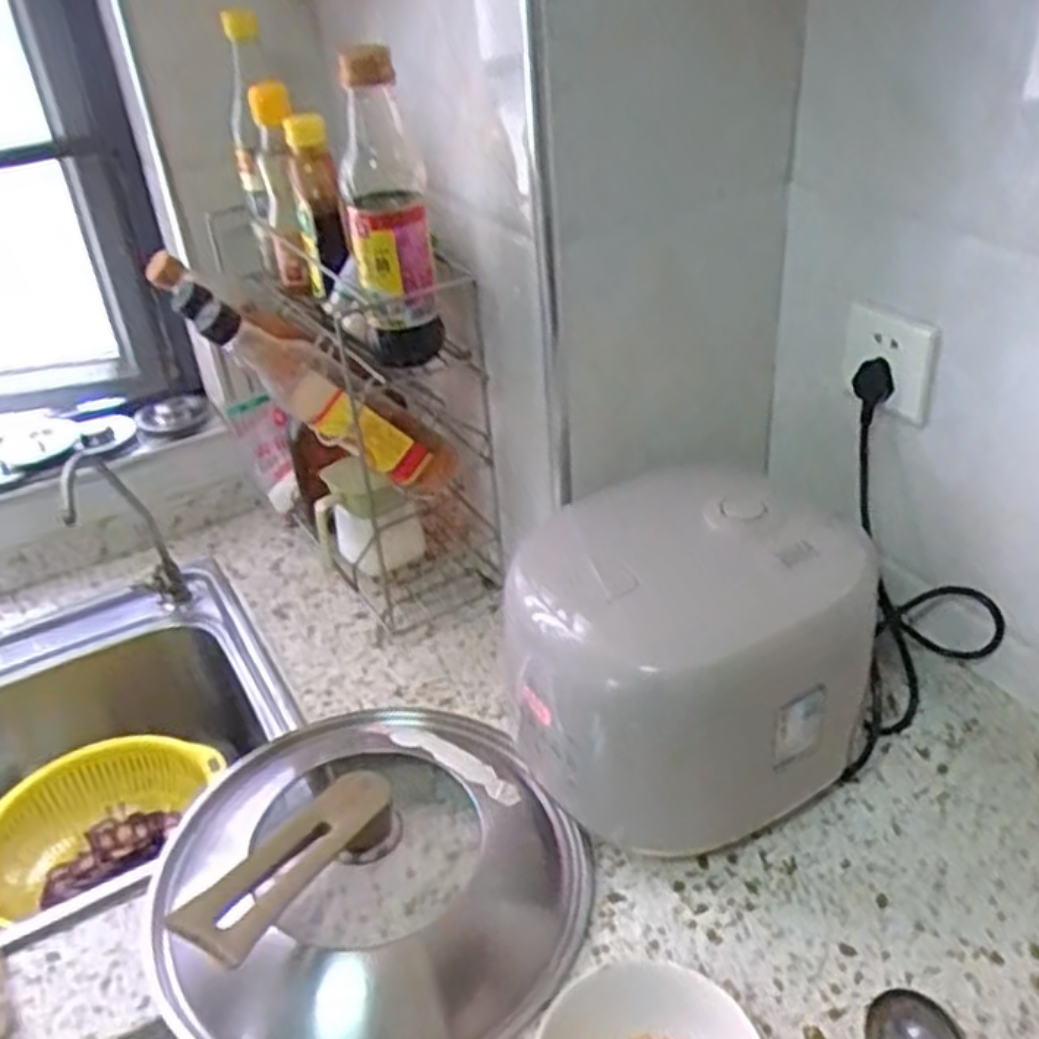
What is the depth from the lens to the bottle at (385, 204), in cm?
76.2
